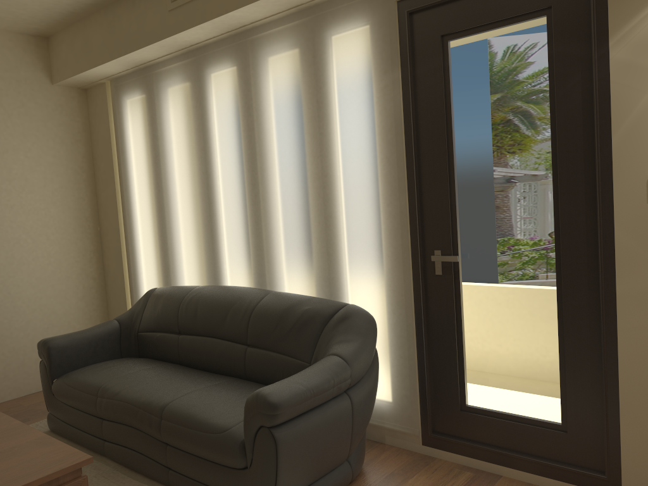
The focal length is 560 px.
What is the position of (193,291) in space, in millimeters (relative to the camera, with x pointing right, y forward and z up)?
(-887, 3828, -330)

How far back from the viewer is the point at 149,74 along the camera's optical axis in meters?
4.41

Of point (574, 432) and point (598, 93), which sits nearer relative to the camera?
point (598, 93)

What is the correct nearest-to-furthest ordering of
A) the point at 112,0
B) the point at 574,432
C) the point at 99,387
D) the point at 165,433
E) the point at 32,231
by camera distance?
1. the point at 574,432
2. the point at 165,433
3. the point at 99,387
4. the point at 112,0
5. the point at 32,231

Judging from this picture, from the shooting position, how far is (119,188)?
4952 millimetres

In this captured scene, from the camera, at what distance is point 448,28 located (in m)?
2.81

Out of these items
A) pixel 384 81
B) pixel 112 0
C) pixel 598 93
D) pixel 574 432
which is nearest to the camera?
pixel 598 93

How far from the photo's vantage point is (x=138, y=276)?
480cm

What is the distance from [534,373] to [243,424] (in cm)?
141

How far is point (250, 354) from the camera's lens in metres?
3.29

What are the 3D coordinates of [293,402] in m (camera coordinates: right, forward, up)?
(-0.13, 2.42, -0.69)

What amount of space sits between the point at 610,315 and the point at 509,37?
136 cm

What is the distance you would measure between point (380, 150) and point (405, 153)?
16 cm

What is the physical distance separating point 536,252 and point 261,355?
160 centimetres

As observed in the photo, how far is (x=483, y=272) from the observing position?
9.37 ft

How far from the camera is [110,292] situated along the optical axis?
5167 millimetres

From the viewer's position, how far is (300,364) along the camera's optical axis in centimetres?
304

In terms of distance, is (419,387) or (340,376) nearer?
(340,376)

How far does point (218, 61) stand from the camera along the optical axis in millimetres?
3872

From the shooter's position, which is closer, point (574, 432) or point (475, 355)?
point (574, 432)

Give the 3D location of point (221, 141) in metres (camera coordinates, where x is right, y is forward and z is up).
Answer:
(-0.72, 3.94, 0.71)

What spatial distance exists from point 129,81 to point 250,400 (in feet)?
10.5

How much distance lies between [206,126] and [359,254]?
5.17ft
